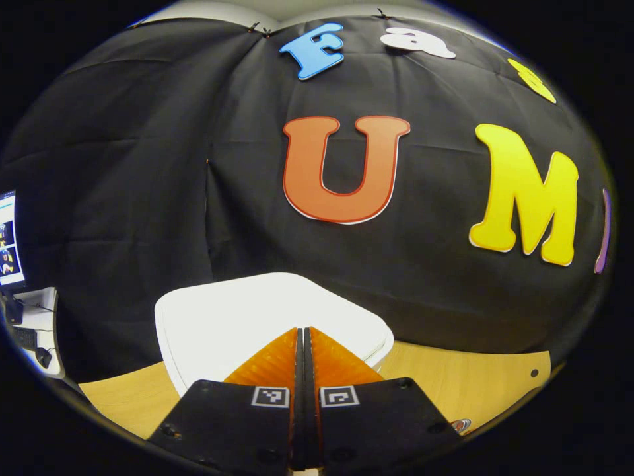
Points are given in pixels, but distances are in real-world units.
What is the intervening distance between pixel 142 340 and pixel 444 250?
100.3 centimetres

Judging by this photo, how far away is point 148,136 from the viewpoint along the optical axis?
1.343ft

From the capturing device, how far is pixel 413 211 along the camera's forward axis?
0.404 m

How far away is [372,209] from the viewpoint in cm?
44.1

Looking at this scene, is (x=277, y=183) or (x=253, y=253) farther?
(x=253, y=253)

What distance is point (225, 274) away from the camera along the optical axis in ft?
2.257

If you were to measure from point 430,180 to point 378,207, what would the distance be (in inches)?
5.20

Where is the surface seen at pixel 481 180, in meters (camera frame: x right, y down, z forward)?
(0.334, -0.134, 0.318)

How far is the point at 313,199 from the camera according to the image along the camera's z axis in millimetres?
496

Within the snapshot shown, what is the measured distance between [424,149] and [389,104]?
0.153 metres

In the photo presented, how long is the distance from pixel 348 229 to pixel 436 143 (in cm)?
30.2

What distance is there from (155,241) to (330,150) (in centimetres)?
58.6

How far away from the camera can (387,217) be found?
431mm

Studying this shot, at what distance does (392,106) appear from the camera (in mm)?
381

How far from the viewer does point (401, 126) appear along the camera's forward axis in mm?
383

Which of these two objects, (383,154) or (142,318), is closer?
(383,154)

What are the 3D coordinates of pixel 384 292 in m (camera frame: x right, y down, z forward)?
(0.158, 0.143, 0.460)

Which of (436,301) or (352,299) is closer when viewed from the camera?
(436,301)

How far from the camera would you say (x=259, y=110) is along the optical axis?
51.8cm

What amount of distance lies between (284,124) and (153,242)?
0.559m

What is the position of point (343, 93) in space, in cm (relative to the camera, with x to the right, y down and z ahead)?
(7.6, -42.9, 42.8)
